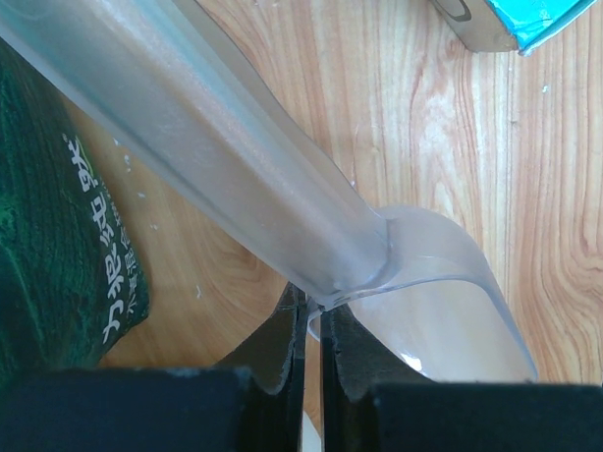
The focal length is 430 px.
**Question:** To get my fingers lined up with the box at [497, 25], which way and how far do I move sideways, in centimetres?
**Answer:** Probably 5.2 centimetres right.

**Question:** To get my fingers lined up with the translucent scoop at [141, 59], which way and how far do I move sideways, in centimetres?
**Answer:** Probably 3.0 centimetres left.

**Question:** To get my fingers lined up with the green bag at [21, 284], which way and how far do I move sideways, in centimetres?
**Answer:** Probably 7.2 centimetres left.

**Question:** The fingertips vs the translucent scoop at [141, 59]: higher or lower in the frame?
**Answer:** In the frame, the fingertips appear lower than the translucent scoop at [141, 59].

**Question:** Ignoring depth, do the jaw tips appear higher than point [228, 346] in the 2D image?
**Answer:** Yes.

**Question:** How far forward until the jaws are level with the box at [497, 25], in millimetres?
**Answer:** Looks like 42 millimetres.

